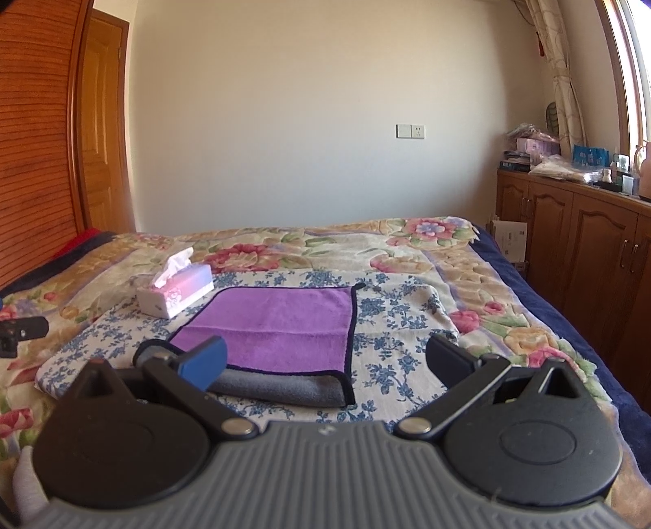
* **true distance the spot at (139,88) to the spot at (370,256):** 2.03m
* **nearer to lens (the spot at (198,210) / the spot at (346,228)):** The spot at (346,228)
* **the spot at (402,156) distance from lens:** 1.66m
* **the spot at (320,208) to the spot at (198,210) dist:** 0.81m
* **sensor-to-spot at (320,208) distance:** 1.81m
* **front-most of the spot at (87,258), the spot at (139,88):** The spot at (87,258)
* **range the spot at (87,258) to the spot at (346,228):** 0.91m
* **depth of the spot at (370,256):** 0.82m
